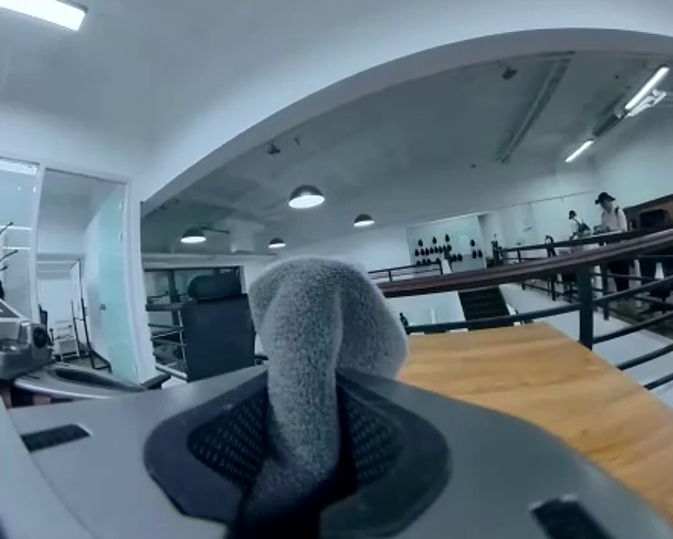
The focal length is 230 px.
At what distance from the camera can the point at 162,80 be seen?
4.450ft

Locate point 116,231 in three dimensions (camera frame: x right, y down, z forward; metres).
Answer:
(-2.467, -0.401, 1.899)

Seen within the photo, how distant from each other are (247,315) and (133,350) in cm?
180.9

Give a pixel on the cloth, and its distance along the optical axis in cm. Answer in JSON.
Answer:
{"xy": [312, 339], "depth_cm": 9.3}

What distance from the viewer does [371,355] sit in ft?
0.36

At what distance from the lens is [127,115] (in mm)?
1565

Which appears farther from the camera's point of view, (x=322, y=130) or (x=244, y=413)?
(x=322, y=130)

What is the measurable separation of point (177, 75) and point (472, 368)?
281.5cm

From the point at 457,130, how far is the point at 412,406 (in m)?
4.45

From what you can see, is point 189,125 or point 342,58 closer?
point 342,58

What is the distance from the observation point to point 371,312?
10.8 centimetres

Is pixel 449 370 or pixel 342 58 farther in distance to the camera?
pixel 342 58

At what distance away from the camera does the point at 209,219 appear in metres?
4.70

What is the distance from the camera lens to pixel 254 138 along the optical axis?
150.6cm

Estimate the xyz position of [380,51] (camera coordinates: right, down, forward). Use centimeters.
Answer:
(29.6, -125.0, 101.2)

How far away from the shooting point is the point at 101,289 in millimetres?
2182

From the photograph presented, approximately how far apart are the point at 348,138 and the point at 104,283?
4.10 metres

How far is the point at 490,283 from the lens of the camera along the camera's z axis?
3.052ft
